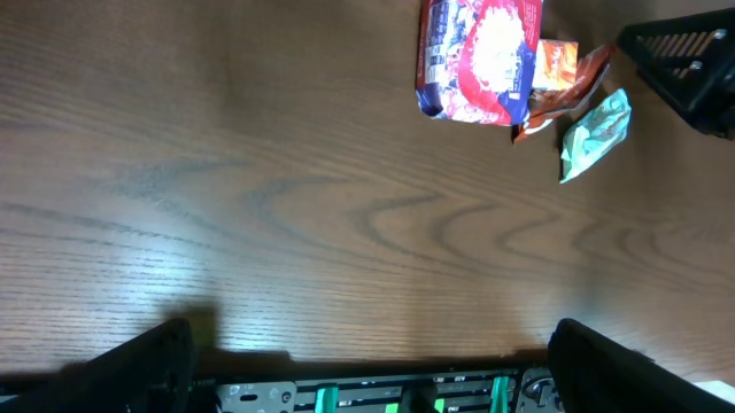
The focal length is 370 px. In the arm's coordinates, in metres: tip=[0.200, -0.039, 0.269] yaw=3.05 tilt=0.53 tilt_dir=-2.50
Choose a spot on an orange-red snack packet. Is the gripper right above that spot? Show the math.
Orange-red snack packet: at (549, 102)
Spot straight below the gripper: (249, 211)
Error right in the image ≈ 0.335 m
Error up in the image ≈ 0.121 m
Image right, in the arm's axes = (cos(yaw), sin(yaw)) = (cos(3.05), sin(3.05)) = (-0.996, 0.091)
Image up, in the arm's axes = (-sin(yaw), cos(yaw)) = (-0.091, -0.996)
Move = error right · image right + error up · image up = 0.335 · (-0.996, 0.091) + 0.121 · (-0.091, -0.996) = (-0.345, -0.090) m
New position = tip + move = (0.200, -0.039) + (-0.345, -0.090) = (-0.145, -0.129) m
Length of the move = √((-0.345)² + (-0.090)²) = 0.357 m
Lined up (within 0.02 m)? 0.357 ≥ 0.02, so no
